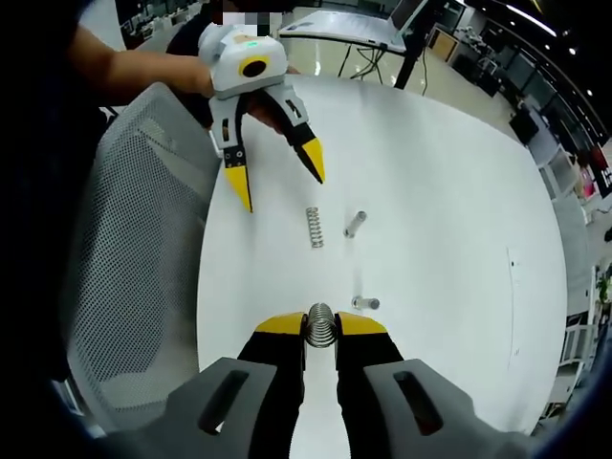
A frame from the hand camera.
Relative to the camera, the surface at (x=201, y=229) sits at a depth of 28 cm.
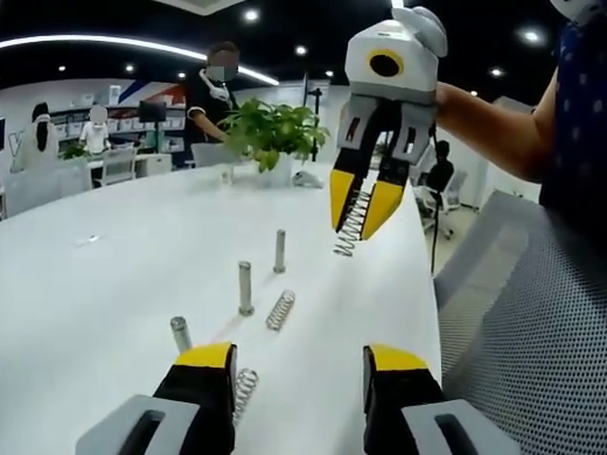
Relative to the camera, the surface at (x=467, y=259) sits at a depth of 29 cm.
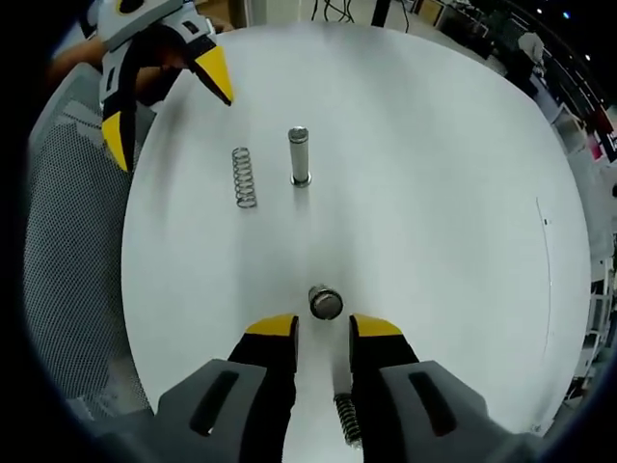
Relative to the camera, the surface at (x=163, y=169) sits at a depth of 16 cm.
